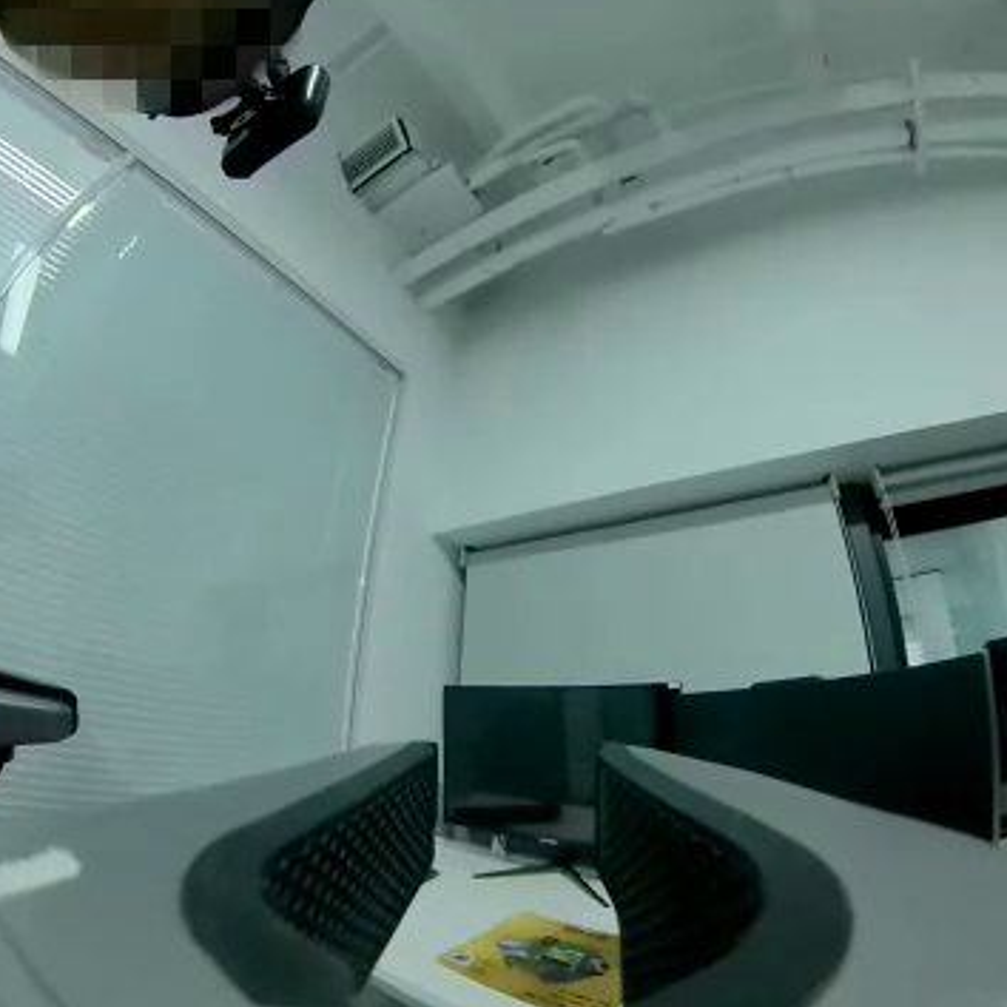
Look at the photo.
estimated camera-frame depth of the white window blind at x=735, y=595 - 110.8 centimeters
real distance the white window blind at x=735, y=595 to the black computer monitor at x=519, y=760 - 72.3 centimeters
